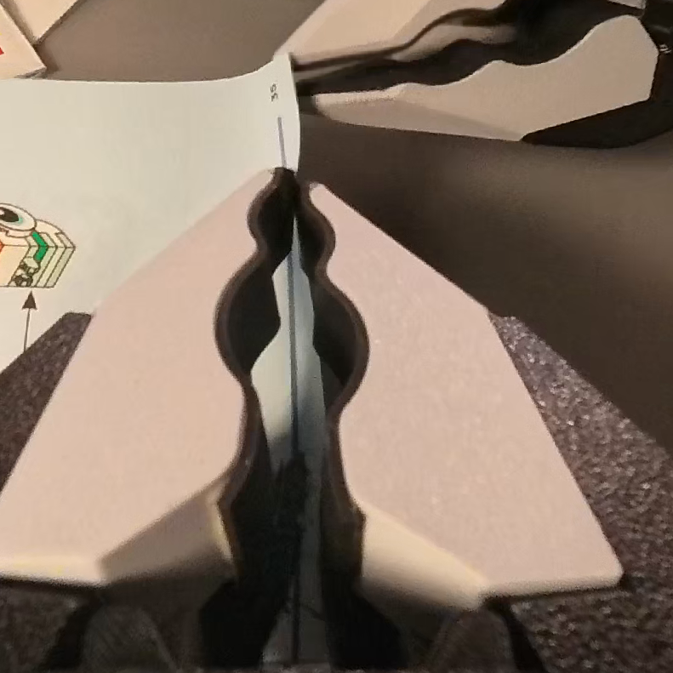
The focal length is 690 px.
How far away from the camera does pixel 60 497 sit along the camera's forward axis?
7.2 cm

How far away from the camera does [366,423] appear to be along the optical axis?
82 mm

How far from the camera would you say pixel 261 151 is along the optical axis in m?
0.200

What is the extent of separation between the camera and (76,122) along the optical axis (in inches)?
7.94

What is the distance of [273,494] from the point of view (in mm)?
151

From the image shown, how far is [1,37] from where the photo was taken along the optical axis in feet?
0.678

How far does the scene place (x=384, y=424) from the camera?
0.269ft

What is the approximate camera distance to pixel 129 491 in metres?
0.073

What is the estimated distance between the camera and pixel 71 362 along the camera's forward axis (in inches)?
3.41
